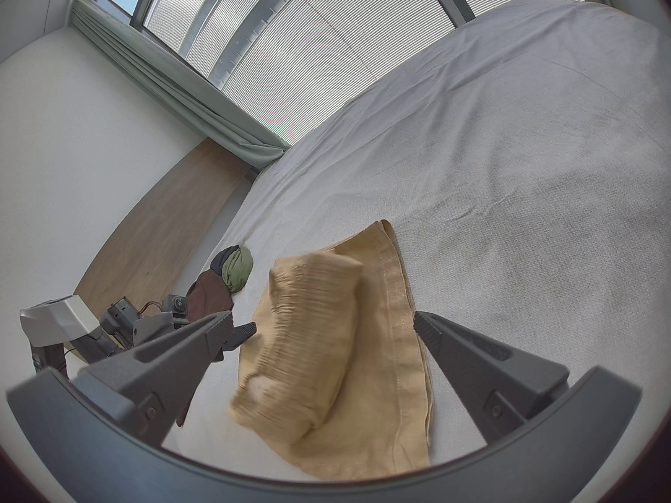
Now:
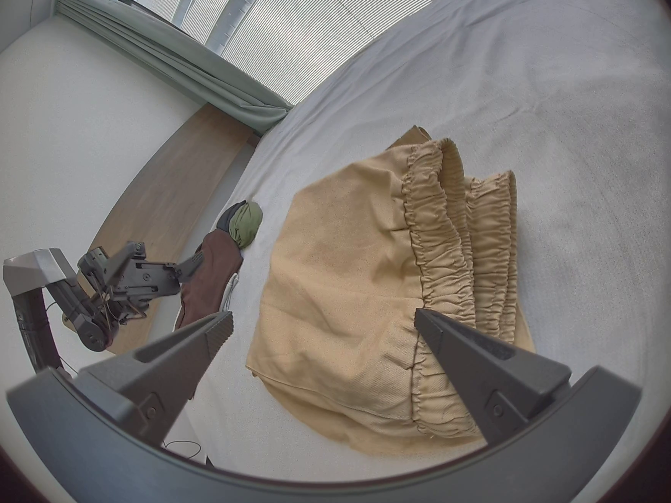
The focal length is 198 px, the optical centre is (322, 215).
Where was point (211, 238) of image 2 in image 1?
[205, 278]
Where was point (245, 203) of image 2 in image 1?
[238, 248]
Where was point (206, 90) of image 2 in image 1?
[208, 125]
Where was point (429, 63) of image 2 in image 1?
[408, 135]
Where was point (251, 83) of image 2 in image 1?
[251, 123]
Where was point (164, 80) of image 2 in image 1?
[169, 111]
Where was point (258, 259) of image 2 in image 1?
[246, 308]
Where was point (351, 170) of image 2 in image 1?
[320, 260]
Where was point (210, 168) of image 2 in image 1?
[207, 203]
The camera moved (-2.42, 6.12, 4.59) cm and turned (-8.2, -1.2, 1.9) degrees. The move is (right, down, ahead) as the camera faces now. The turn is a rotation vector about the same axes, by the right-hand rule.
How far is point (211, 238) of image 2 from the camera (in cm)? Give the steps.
Same point in image 1: (205, 278)
Lens distortion: too large to triangulate
Depth by eye ≈ 53.2 cm
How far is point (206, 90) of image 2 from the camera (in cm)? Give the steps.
Same point in image 1: (208, 125)
Lens distortion: too large to triangulate
Depth by eye ≈ 100.4 cm
